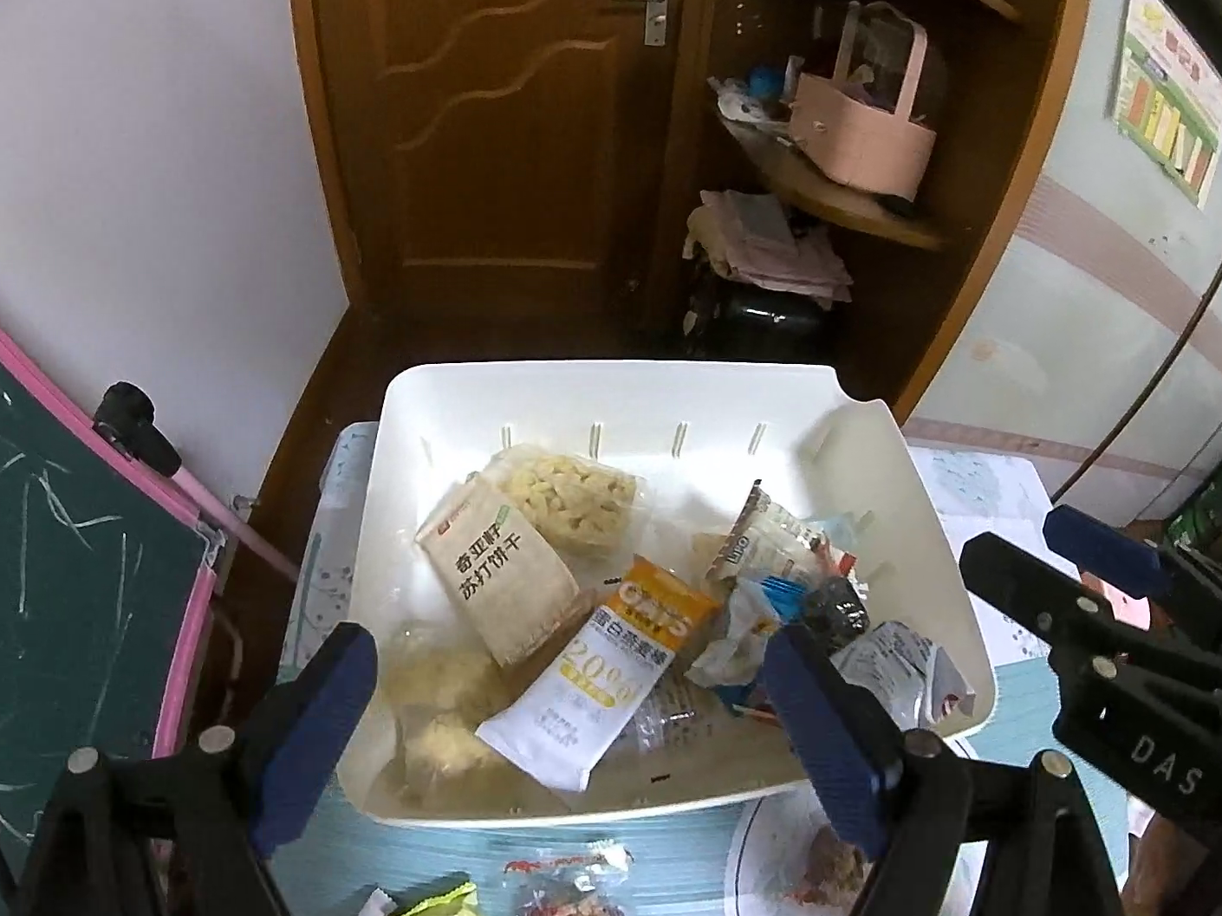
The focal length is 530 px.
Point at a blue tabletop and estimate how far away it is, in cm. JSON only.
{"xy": [655, 844], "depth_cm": 23.2}
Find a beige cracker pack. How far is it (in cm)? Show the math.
Pixel: (503, 572)
Endpoints: (451, 601), (540, 534)
Size in the image = √((540 − 451)² + (601 − 534)²) = 111 px
Physical size ≈ 6.2 cm
Depth = focal length × physical size / size in the image = 530 × 6.2 / 111 = 29.6 cm
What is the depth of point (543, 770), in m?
0.200
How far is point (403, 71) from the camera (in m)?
0.886
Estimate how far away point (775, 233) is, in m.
0.948
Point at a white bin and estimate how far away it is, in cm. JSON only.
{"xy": [943, 561], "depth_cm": 24.2}
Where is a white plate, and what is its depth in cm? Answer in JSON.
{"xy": [767, 879], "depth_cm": 21.6}
